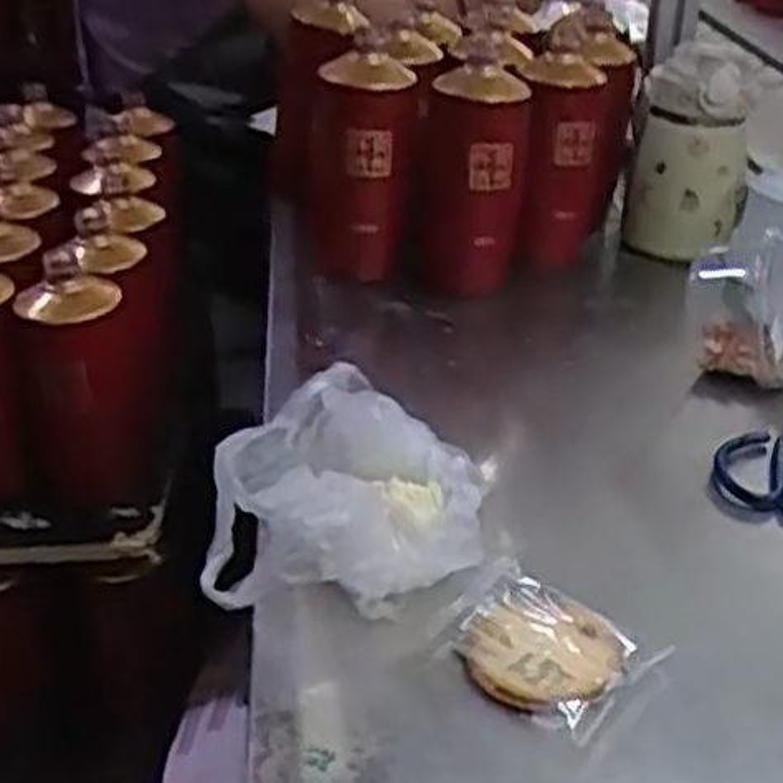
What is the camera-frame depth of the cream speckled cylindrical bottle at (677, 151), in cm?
102.8
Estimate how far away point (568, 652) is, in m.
0.534
